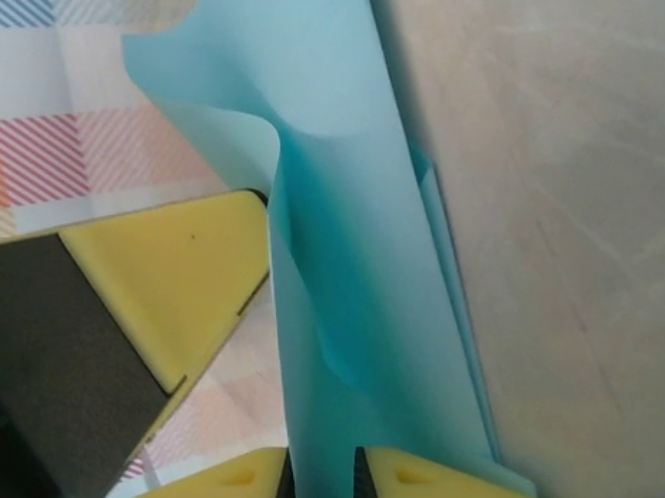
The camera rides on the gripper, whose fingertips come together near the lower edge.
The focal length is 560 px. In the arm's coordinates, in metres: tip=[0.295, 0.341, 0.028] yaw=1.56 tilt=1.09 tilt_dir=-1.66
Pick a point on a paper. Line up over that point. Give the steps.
Paper: at (271, 77)
Where the gripper would land: (325, 474)
Gap right in the picture ≈ -0.037 m
Gap up in the picture ≈ 0.060 m
Picture right, in the arm's axes = (cos(yaw), sin(yaw)) = (cos(1.56), sin(1.56)) = (0.011, 1.000)
Picture up, in the arm's axes = (-sin(yaw), cos(yaw)) = (-1.000, 0.011)
Move = gap right * picture right + gap up * picture up = -0.037 * (0.011, 1.000) + 0.060 * (-1.000, 0.011) = (-0.060, -0.036) m
Goal = tip + move = (0.295, 0.341) + (-0.060, -0.036) = (0.235, 0.305) m
Length of the move = sqrt((-0.060)^2 + (-0.036)^2) = 0.070 m
Lined up already (within 0.02 m)? 0.070 >= 0.02, so no
